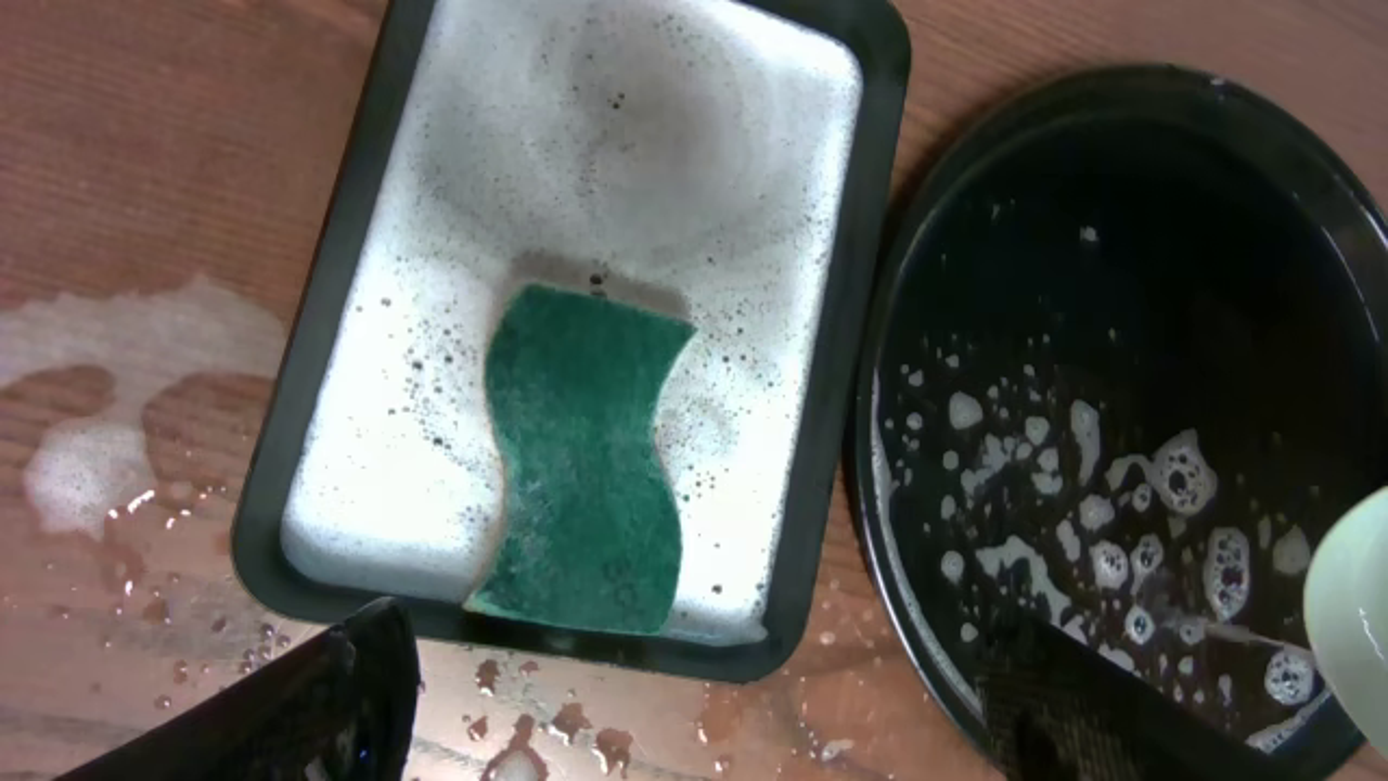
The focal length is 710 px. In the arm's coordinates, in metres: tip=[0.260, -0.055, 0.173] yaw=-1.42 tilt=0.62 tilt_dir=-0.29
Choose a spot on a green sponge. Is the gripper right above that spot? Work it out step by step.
Green sponge: pixel (580, 469)
Spot straight below the gripper: (567, 532)
Error right in the image ~ 0.004 m
Error up in the image ~ 0.022 m
Image right, in the arm's axes = (cos(yaw), sin(yaw)) = (cos(-1.42), sin(-1.42)) = (0.150, -0.989)
Image up, in the arm's axes = (-sin(yaw), cos(yaw)) = (0.989, 0.150)
Move = error right * image right + error up * image up = 0.004 * (0.150, -0.989) + 0.022 * (0.989, 0.150) = (0.022, -0.001) m
New position = tip + move = (0.260, -0.055) + (0.022, -0.001) = (0.282, -0.056) m
Distance to move = sqrt(0.022**2 + (-0.001)**2) = 0.022 m
Lined up (within 0.02 m)? 0.022 >= 0.02, so no
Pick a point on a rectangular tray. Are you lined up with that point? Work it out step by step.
Rectangular tray: pixel (855, 259)
Spot straight below the gripper: (567, 532)
Error right in the image ~ 0.118 m
Error up in the image ~ 0.109 m
Image right, in the arm's axes = (cos(yaw), sin(yaw)) = (cos(-1.42), sin(-1.42)) = (0.150, -0.989)
Image up, in the arm's axes = (-sin(yaw), cos(yaw)) = (0.989, 0.150)
Move = error right * image right + error up * image up = 0.118 * (0.150, -0.989) + 0.109 * (0.989, 0.150) = (0.126, -0.100) m
New position = tip + move = (0.260, -0.055) + (0.126, -0.100) = (0.386, -0.155) m
Distance to move = sqrt(0.126**2 + (-0.100)**2) = 0.161 m
Lined up (within 0.02 m)? 0.161 >= 0.02, so no
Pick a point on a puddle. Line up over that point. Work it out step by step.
Puddle: pixel (109, 424)
Spot straight below the gripper: (567, 532)
Error right in the image ~ -0.147 m
Error up in the image ~ 0.035 m
Image right, in the arm's axes = (cos(yaw), sin(yaw)) = (cos(-1.42), sin(-1.42)) = (0.150, -0.989)
Image up, in the arm's axes = (-sin(yaw), cos(yaw)) = (0.989, 0.150)
Move = error right * image right + error up * image up = -0.147 * (0.150, -0.989) + 0.035 * (0.989, 0.150) = (0.013, 0.151) m
New position = tip + move = (0.260, -0.055) + (0.013, 0.151) = (0.273, 0.096) m
Distance to move = sqrt(0.013**2 + 0.151**2) = 0.152 m
Already lined up (within 0.02 m)? 0.152 >= 0.02, so no
